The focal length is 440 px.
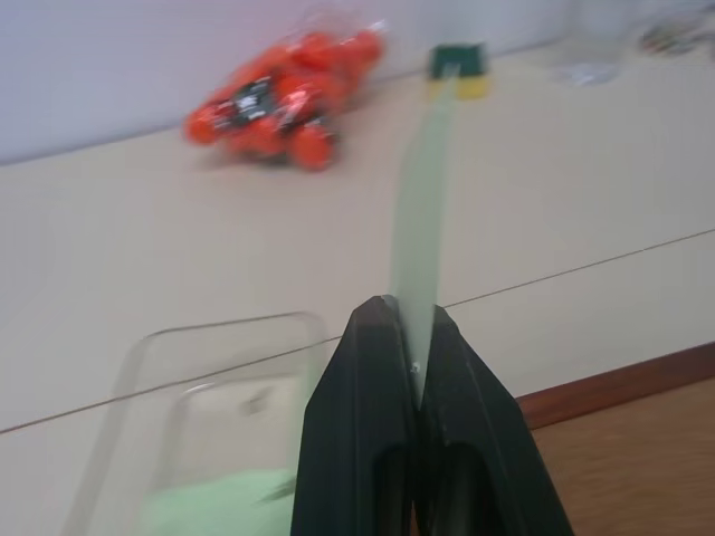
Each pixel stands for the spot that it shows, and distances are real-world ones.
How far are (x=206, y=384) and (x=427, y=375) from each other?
240 millimetres

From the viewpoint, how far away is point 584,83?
0.51 meters

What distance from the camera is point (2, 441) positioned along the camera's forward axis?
0.26 meters

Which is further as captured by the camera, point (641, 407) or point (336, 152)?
point (336, 152)

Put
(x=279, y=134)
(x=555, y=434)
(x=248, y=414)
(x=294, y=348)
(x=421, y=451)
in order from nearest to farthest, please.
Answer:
(x=421, y=451)
(x=555, y=434)
(x=248, y=414)
(x=294, y=348)
(x=279, y=134)

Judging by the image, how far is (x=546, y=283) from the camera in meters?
0.30

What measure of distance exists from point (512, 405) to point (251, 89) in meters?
0.43

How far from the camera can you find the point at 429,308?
0.255ft

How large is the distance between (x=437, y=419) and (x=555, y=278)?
277 mm

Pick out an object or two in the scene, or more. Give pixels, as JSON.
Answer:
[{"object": "note", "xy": [419, 223]}]

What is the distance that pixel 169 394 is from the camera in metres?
0.27

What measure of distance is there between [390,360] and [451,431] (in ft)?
0.05

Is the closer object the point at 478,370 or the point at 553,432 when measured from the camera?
the point at 478,370

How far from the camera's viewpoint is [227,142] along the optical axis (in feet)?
1.50

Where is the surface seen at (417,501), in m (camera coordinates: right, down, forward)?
(0.009, 0.034, 0.065)

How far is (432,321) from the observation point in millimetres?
77

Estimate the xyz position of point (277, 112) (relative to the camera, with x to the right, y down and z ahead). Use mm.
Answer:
(-77, -152, 419)

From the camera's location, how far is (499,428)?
0.06m
